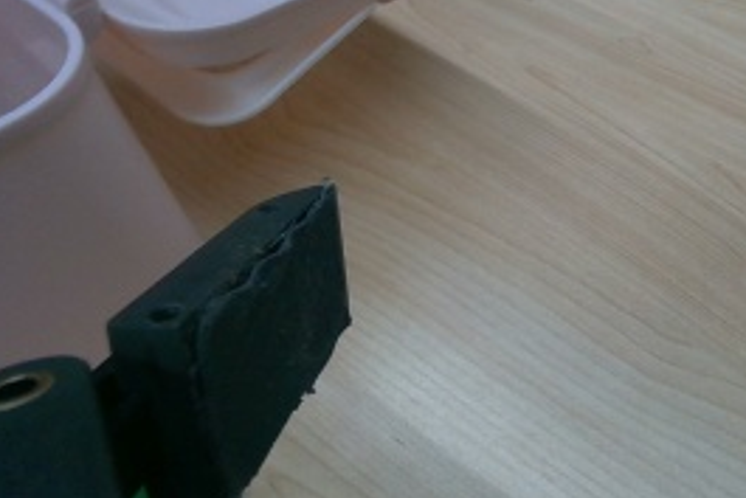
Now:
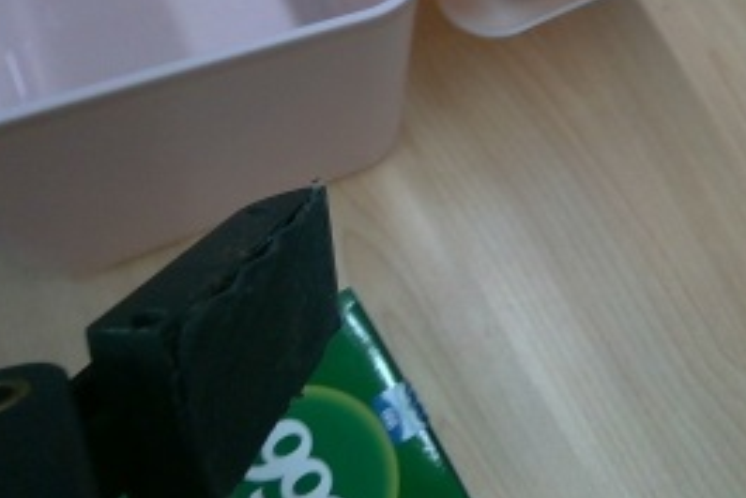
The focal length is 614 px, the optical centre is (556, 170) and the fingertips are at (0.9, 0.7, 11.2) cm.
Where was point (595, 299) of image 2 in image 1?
[507, 348]
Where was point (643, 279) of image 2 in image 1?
[550, 304]
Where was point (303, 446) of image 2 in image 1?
out of view
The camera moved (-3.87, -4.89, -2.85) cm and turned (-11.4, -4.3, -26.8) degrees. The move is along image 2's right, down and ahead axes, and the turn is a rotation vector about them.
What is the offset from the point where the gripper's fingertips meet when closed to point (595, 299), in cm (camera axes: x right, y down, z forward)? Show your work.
Match in image 1: (507, 348)
Lens distortion: small
Without the rotation = (507, 348) rotated by (11.4, 4.3, 26.8) degrees = (508, 196)
Parallax in y = 196 - 299 = -103 px
Pixels from centre = 196 - 170 = 26 px
Depth = (focal length · move down - pixels from centre · move ahead) / parallax = (614 · (-4.89) - 26 · (-2.85)) / (-103) = (-3002.46 - (-74.1)) / (-103) = -2928.36 / (-103) = 28.4 cm
Right of the camera = (x - centre x) · depth / focal length = (595 - 556) · 28.4 / 614 = 1.8 cm
Down from the camera = (y - centre y) · depth / focal length = (299 - 170) · 28.4 / 614 = 6.0 cm
Offset = (right, down, depth) - fingertips = (1.8, 6.0, 28.4) - (0.9, 0.7, 11.2) = (0.9, 5.3, 17.2) cm
Between the fingers? no
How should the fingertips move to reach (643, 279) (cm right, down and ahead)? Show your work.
Match in image 1: (550, 304)
Lens distortion: small
Without the rotation = (550, 304) rotated by (11.4, 4.3, 26.8) degrees = (564, 178)
Parallax in y = 178 - 279 = -101 px
Pixels from centre = 178 - 170 = 8 px
Depth = (focal length · move down - pixels from centre · move ahead) / parallax = (614 · (-4.89) - 8 · (-2.85)) / (-101) = (-3002.46 - (-22.8)) / (-101) = -2979.66 / (-101) = 29.5 cm
Right of the camera = (x - centre x) · depth / focal length = (643 - 556) · 29.5 / 614 = 4.2 cm
Down from the camera = (y - centre y) · depth / focal length = (279 - 170) · 29.5 / 614 = 5.2 cm
Offset = (right, down, depth) - fingertips = (4.2, 5.2, 29.5) - (0.9, 0.7, 11.2) = (3.3, 4.5, 18.3) cm
Between the fingers? no
